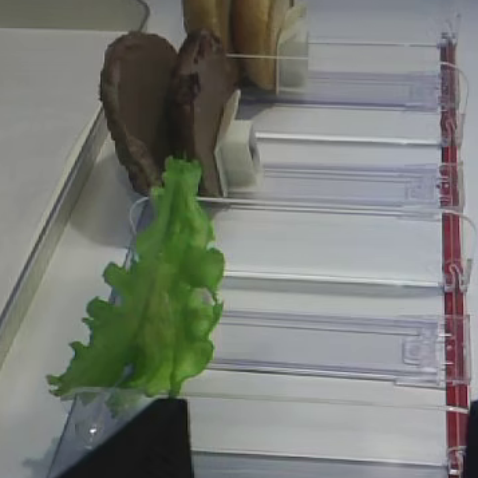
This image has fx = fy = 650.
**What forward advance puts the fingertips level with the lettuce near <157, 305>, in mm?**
121 mm.

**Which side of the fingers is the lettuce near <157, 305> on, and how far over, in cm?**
Left: 6.4 cm.

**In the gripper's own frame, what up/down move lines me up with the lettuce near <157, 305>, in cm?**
Down: 2.4 cm.

